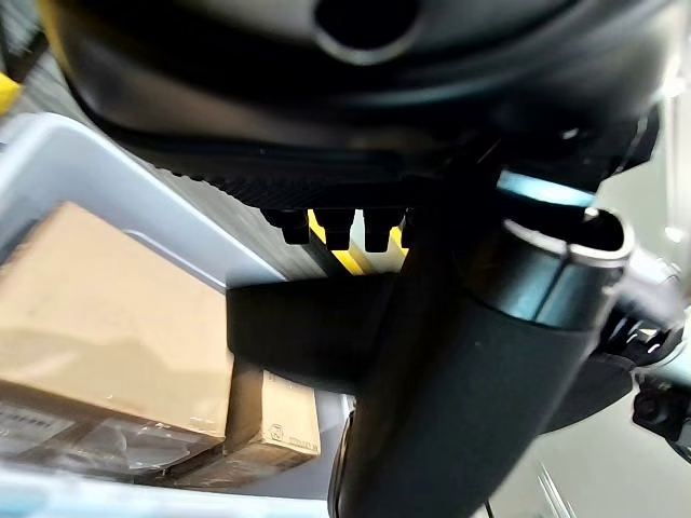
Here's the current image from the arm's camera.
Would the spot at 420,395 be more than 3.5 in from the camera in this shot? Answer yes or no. No
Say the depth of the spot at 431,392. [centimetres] About 6.9 cm
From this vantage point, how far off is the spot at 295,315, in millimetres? About 98 mm
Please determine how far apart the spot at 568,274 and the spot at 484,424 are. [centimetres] About 3.6 cm
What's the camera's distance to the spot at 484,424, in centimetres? About 7.0 cm
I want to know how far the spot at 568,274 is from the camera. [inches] About 2.1 in
